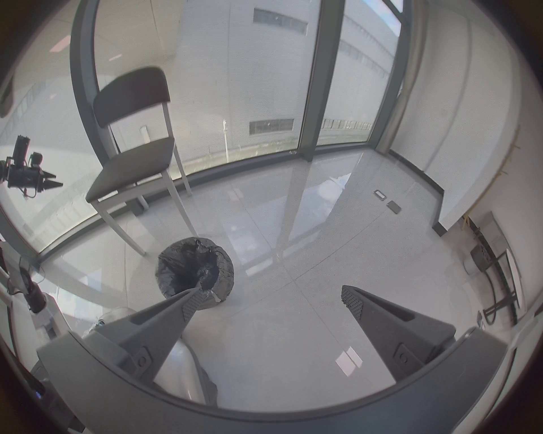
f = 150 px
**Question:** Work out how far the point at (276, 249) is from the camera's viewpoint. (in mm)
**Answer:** 753 mm

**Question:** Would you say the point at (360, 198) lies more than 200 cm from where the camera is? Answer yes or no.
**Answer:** no

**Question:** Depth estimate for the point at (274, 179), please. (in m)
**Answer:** 1.192 m

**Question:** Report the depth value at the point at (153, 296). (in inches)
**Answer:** 20.4 in

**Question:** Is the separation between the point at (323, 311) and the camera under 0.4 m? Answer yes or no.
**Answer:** no

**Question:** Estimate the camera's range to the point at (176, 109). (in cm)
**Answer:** 65.9 cm

